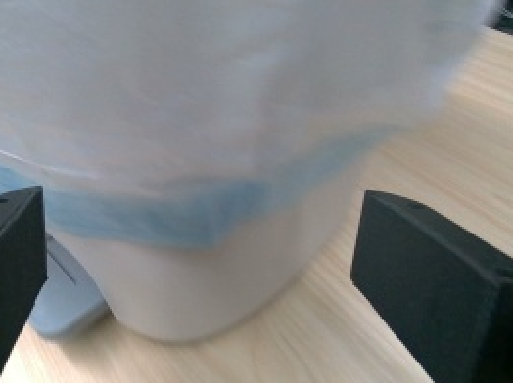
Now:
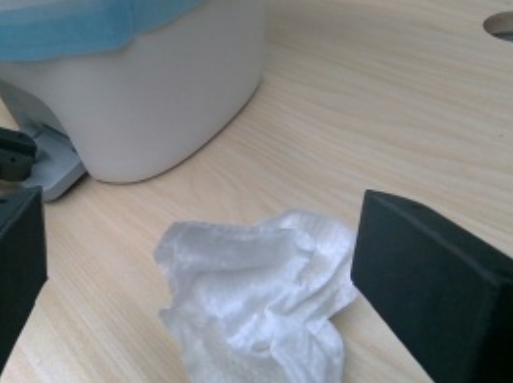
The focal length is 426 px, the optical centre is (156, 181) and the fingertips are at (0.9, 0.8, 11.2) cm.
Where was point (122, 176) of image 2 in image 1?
[163, 336]
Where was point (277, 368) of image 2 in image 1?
out of view
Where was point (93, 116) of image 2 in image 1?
[142, 290]
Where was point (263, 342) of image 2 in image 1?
out of view
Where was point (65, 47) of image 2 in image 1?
[127, 235]
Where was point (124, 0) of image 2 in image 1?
[237, 198]
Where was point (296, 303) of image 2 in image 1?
out of view
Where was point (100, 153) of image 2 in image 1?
[141, 316]
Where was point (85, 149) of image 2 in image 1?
[118, 305]
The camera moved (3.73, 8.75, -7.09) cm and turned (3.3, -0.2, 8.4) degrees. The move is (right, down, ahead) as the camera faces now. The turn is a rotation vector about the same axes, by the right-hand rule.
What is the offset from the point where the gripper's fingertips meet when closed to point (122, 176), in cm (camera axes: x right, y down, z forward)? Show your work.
Match in image 1: (163, 336)
Lens distortion: small
Corrected for the turn = (163, 336) rotated by (-3.3, 0.2, -8.4) degrees = (190, 361)
Shift in y = 361 - 176 = 185 px
Pixels from centre = 361 - 181 = 180 px
Depth = (focal length * move down - pixels from centre * move ahead) / shift = (426 * 8.75 - 180 * (-7.09)) / 185 = (3727.5 - (-1276.2)) / 185 = 5003.7 / 185 = 27.0 cm
Right of the camera = (x - centre x) * depth / focal length = (122 - 156) * 27.0 / 426 = -2.2 cm
Down from the camera = (y - centre y) * depth / focal length = (176 - 181) * 27.0 / 426 = -0.3 cm
Offset = (right, down, depth) - fingertips = (-2.2, -0.3, 27.0) - (0.9, 0.8, 11.2) = (-3.1, -1.1, 15.8) cm
Would closing now pinch that exact spot? no
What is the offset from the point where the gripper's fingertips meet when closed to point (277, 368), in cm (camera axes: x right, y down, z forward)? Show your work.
Match in image 1: out of view, so can't triangulate
Depth by eye: about 16.5 cm
Right of the camera = (x - centre x) * depth / focal length = (277 - 156) * 16.5 / 426 = 4.7 cm
Down from the camera = (y - centre y) * depth / focal length = (368 - 181) * 16.5 / 426 = 7.2 cm
Offset = (right, down, depth) - fingertips = (4.7, 7.2, 16.5) - (0.9, 0.8, 11.2) = (3.8, 6.4, 5.3) cm
Would closing now pinch that exact spot? no
